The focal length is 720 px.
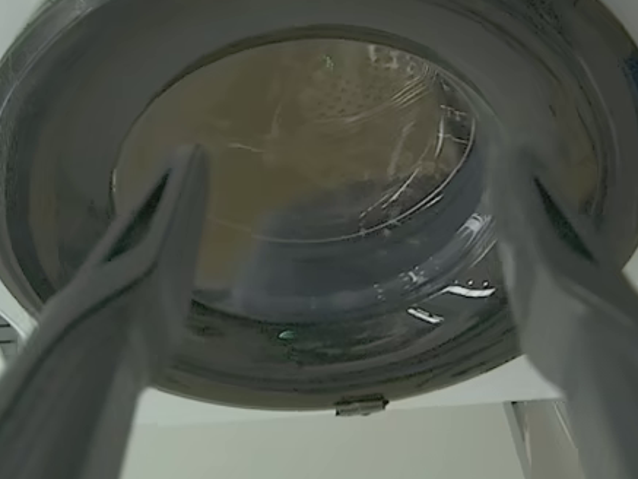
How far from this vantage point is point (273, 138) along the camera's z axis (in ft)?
1.839

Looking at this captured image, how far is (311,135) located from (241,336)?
8.05 inches

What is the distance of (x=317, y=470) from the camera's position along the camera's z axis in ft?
4.994

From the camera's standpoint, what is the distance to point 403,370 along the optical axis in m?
0.676

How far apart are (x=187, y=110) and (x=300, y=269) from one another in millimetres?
207

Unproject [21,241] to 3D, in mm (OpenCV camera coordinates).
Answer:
(-209, 0, 516)

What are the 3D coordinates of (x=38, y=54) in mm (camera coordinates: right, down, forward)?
(-159, -105, 401)

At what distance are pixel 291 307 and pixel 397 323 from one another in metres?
0.098

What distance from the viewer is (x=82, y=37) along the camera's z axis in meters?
0.394

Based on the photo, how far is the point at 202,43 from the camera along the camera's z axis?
1.375ft

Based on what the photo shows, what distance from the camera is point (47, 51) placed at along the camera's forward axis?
1.312ft

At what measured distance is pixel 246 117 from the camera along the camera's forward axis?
0.542 m

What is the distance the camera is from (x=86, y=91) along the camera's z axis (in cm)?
43.6

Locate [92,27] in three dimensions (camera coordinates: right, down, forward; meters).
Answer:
(-0.126, -0.118, 0.389)

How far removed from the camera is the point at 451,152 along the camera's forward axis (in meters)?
0.590
